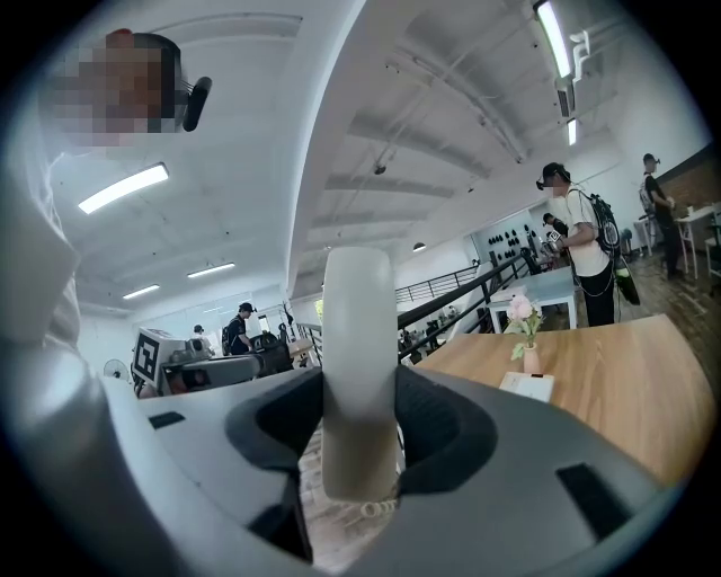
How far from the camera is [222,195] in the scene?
7.967 feet

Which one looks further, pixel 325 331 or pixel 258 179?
pixel 258 179

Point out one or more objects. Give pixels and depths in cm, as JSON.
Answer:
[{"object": "handset", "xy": [358, 373], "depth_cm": 8.7}]

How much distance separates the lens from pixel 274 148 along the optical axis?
2.028 meters

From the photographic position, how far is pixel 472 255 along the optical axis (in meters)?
6.059

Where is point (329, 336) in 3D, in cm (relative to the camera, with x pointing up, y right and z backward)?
(-2.9, -1.7, -9.4)

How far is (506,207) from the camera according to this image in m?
4.238

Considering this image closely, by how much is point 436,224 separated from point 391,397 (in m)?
7.713

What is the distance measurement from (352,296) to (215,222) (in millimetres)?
4505

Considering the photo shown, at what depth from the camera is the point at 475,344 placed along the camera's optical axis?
0.845 meters

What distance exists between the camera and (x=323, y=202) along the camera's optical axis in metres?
3.898

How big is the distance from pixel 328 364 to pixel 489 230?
8103 millimetres

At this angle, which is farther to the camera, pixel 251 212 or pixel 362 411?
pixel 251 212

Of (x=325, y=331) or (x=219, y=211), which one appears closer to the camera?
(x=325, y=331)

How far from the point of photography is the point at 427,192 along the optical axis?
4.908 metres

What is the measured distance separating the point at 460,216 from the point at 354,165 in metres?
4.789

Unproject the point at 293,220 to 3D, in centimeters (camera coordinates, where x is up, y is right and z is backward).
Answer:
(70.1, -71.6, -170.0)

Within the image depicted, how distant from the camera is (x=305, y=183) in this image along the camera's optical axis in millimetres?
1168
